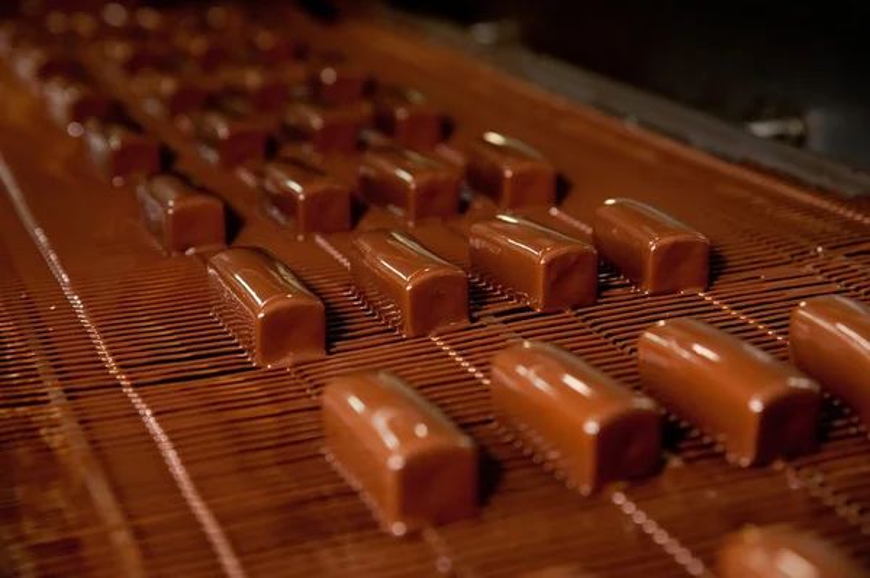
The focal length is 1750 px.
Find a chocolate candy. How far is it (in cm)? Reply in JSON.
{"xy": [731, 390], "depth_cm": 29.1}
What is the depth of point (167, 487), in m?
0.295
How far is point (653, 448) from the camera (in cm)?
28.9
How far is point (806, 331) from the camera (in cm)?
31.4
